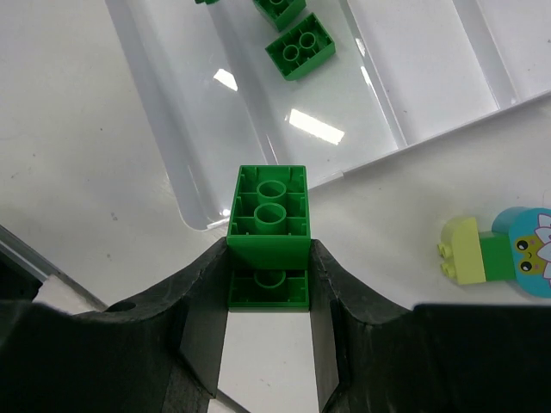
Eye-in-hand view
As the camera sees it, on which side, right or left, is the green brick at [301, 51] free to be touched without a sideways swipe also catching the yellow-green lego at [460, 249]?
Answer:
Left.
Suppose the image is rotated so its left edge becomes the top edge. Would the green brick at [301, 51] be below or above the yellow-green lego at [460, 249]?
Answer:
Above.
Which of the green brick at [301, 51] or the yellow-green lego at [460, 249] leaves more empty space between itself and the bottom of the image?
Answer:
The green brick.
